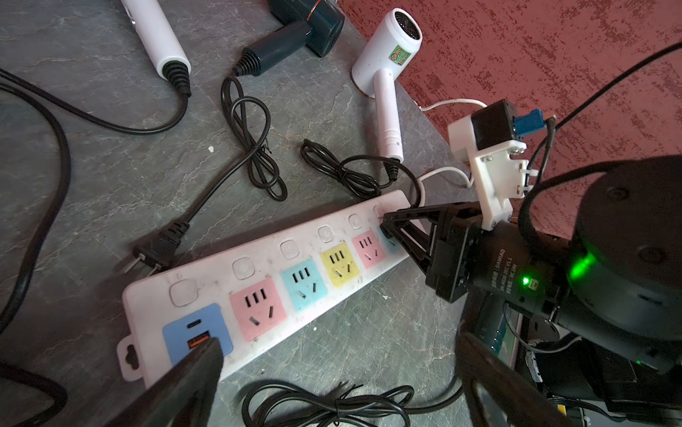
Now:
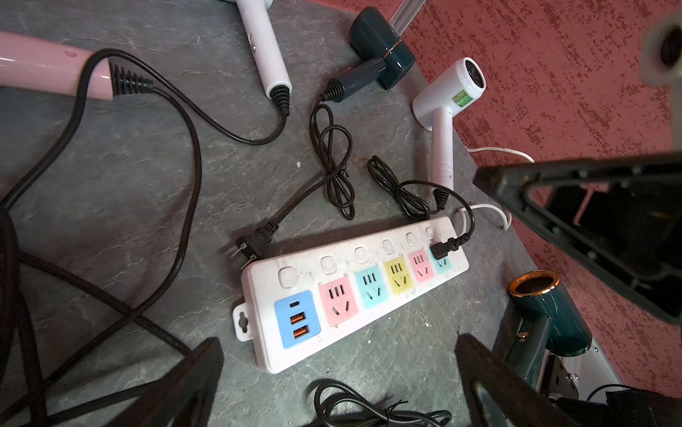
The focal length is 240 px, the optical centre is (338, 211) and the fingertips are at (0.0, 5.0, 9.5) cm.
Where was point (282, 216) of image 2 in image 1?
[193, 212]
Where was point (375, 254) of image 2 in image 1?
[309, 246]
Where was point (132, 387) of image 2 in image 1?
out of view
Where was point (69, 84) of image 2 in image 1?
out of view
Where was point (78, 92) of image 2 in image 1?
out of view
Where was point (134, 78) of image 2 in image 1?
out of view
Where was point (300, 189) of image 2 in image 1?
[215, 176]
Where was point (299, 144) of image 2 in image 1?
[211, 127]
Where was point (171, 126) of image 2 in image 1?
[25, 125]
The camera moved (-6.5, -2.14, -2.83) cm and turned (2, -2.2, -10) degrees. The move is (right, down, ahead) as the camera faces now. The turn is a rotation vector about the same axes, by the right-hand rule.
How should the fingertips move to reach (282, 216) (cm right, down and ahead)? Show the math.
In image 1: (193, 212)
Lens distortion: small
Without the rotation = (193, 212) rotated by (-2, 2.2, 10) degrees = (207, 196)
Shift in x = 207 − 282 = -75 px
Pixels from centre = 207 − 338 = -131 px
Depth = (focal length × move right − pixels from centre × move ahead) / shift = (240 × (-6.5) − (-131) × (-2.83)) / (-75) = (-1560 − 370.73) / (-75) = -1930.73 / (-75) = 25.7 cm
Right of the camera = (x − centre x) × depth / focal length = (282 − 338) × 25.7 / 240 = -6.0 cm
Down from the camera = (y − centre y) × depth / focal length = (216 − 211) × 25.7 / 240 = 0.5 cm
Offset = (right, down, depth) − fingertips = (-6.0, 0.5, 25.7) − (0.0, 5.0, 9.5) = (-6.0, -4.5, 16.2) cm
Between the fingers? no
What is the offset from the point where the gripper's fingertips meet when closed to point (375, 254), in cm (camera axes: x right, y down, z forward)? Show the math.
In image 1: (309, 246)
Lens distortion: small
Without the rotation = (309, 246) rotated by (-2, 2.2, 10) degrees = (312, 250)
Shift in x = 312 − 375 = -63 px
Pixels from centre = 312 − 338 = -26 px
Depth = (focal length × move right − pixels from centre × move ahead) / shift = (240 × (-6.5) − (-26) × (-2.83)) / (-63) = (-1560 − 73.58) / (-63) = -1633.58 / (-63) = 25.9 cm
Right of the camera ≈ 4.1 cm
Down from the camera ≈ 4.4 cm
Offset = (right, down, depth) − fingertips = (4.1, 4.4, 25.9) − (0.0, 5.0, 9.5) = (4.1, -0.6, 16.4) cm
Between the fingers? no
